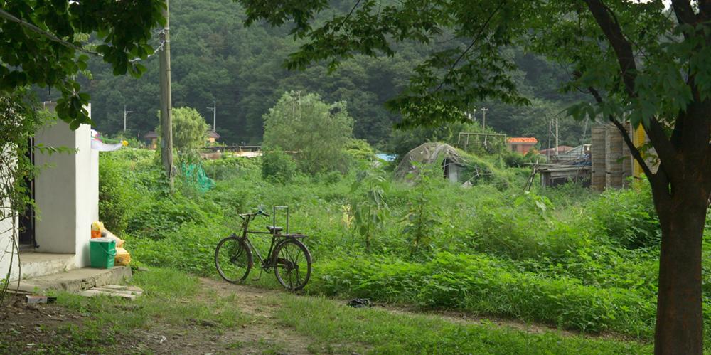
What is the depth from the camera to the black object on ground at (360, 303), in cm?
897.7
